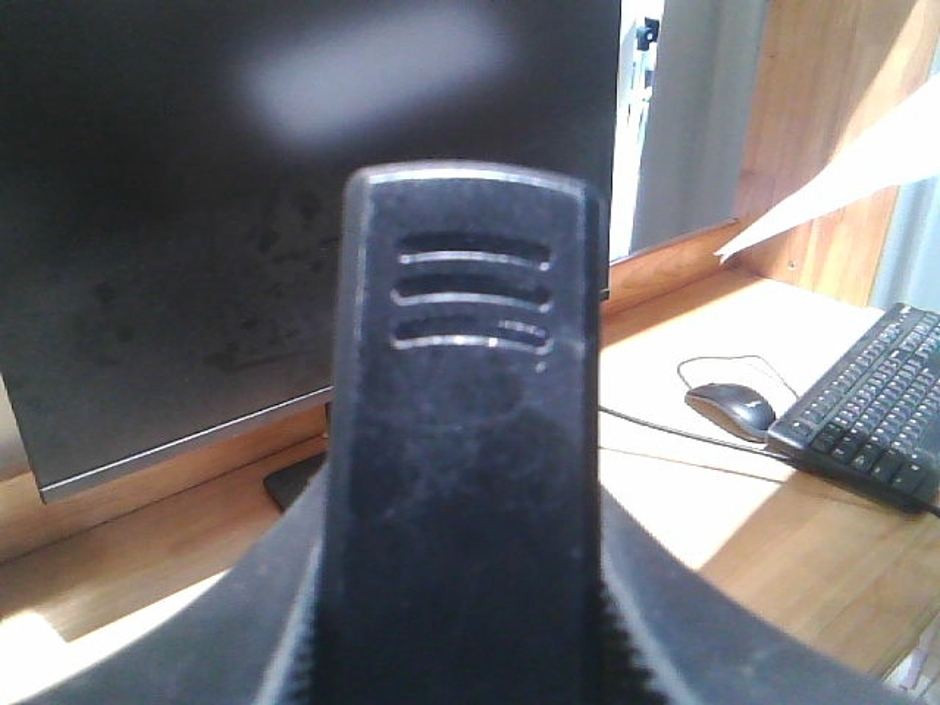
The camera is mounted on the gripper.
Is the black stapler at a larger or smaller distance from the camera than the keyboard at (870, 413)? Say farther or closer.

closer

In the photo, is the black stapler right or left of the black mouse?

left

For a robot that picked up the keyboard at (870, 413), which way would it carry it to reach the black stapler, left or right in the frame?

left

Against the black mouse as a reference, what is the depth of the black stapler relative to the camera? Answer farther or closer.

closer

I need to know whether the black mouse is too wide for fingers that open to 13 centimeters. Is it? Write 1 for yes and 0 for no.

0

